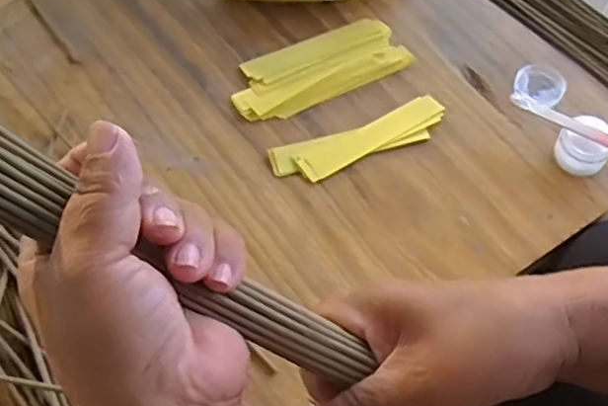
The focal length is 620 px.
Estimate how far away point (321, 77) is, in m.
0.474
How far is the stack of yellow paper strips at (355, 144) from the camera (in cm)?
44.9
